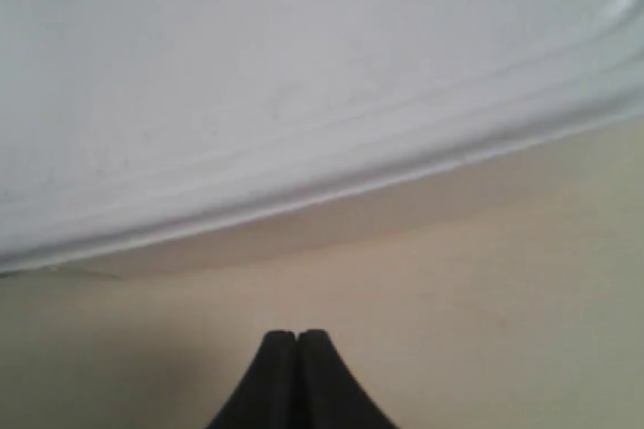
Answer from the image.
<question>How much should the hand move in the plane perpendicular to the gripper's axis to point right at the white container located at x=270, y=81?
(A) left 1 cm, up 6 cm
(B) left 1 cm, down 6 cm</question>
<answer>A</answer>
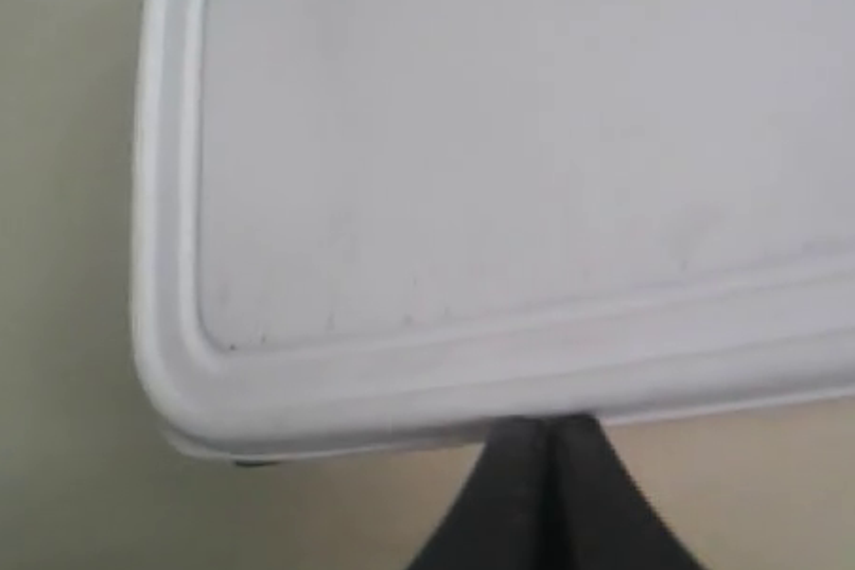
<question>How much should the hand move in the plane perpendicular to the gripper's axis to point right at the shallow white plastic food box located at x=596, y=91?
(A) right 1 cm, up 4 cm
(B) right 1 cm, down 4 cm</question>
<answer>A</answer>
